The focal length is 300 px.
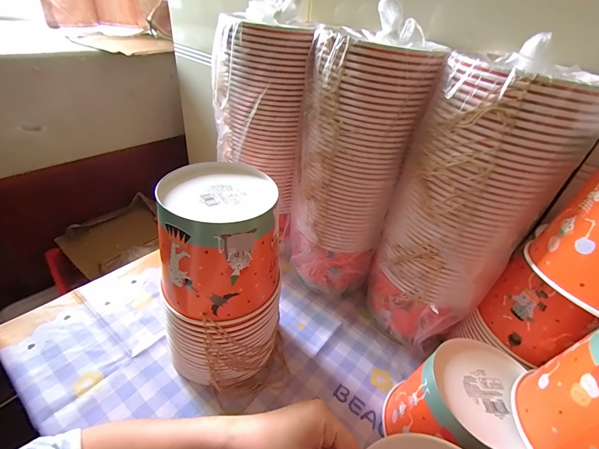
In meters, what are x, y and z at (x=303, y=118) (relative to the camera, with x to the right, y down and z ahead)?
(0.006, -0.159, 0.456)

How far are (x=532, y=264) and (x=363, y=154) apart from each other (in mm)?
230

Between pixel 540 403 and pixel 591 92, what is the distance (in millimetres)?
297

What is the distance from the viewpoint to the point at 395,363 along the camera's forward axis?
509mm

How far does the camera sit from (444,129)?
13.28 inches

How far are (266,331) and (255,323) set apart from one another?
0.130ft

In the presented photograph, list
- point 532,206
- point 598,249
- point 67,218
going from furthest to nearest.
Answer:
point 67,218, point 532,206, point 598,249

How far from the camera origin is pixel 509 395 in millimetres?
351

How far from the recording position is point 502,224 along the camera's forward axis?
0.346 meters

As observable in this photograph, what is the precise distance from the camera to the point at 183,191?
34.4 cm

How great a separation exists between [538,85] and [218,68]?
1.364 feet

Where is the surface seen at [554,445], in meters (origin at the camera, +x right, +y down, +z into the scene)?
(0.237, 0.206, 0.283)

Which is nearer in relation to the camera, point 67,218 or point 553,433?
point 553,433

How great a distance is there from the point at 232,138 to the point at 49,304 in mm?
416

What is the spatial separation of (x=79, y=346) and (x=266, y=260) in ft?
1.133

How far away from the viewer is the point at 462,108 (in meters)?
0.310

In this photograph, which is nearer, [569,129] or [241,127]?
[569,129]

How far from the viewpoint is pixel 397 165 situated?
0.428 meters

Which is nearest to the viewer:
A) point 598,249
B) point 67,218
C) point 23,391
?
point 598,249

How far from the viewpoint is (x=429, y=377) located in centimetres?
36.3

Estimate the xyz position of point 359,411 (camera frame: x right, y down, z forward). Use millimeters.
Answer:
(87, 272, 442)

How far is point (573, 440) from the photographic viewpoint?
0.267m
